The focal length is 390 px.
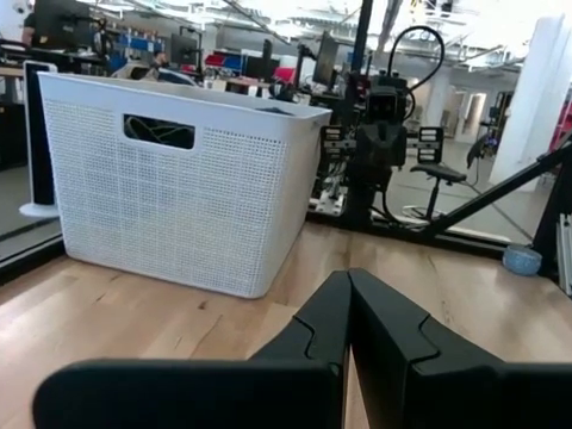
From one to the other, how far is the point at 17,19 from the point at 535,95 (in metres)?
5.18

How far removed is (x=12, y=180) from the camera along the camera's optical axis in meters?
3.43

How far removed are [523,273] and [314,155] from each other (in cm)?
44.9

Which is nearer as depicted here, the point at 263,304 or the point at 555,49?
the point at 263,304

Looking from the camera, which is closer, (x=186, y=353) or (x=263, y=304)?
(x=186, y=353)

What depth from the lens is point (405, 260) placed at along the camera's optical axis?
2.207 ft

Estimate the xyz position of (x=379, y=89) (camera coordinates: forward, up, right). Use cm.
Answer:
(57.0, 18.6, 14.1)

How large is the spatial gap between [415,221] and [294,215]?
0.35 metres

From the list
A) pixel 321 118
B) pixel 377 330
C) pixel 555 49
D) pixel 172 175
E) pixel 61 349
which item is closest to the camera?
pixel 377 330

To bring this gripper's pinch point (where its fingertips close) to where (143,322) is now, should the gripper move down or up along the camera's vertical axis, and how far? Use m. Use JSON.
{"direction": "down", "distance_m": 0.091}

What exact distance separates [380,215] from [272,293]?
0.38 m

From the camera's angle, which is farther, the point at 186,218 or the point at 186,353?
the point at 186,218

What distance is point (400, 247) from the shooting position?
2.398 ft

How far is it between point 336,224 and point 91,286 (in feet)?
1.56

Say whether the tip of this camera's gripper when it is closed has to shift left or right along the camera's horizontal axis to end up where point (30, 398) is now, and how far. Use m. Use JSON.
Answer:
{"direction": "left", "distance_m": 0.210}

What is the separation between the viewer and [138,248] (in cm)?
48.6

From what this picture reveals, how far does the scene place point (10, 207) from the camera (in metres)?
2.87

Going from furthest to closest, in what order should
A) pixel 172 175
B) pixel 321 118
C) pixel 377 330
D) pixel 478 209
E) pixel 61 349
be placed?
pixel 478 209
pixel 321 118
pixel 172 175
pixel 61 349
pixel 377 330

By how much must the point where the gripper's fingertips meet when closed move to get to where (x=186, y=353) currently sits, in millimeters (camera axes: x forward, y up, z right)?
(260, -111, -111)

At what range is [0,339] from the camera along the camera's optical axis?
358mm

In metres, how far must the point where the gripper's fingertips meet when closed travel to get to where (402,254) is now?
0.62

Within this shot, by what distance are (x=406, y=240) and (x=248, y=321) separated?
1.471 feet

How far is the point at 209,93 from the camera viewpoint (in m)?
0.76

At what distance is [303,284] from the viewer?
21.12 inches

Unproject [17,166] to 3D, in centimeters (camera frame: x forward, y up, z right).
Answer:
(369.4, 44.1, -245.0)

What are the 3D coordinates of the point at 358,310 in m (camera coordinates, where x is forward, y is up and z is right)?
(0.089, -0.022, 0.017)

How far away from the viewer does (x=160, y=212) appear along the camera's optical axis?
1.502 ft
